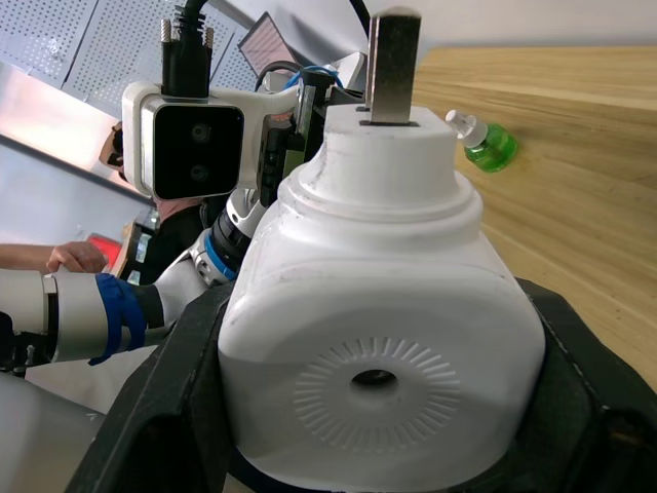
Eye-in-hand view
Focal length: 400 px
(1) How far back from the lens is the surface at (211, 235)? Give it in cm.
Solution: Maybe 31.5 cm.
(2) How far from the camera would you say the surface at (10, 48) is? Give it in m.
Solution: 1.054 m from the camera.
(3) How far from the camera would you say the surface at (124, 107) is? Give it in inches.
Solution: 6.8 in from the camera.
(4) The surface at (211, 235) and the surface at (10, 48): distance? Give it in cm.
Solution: approx 118.0 cm
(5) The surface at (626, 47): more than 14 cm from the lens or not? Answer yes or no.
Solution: Yes
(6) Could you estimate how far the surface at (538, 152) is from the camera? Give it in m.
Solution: The depth is 0.378 m.
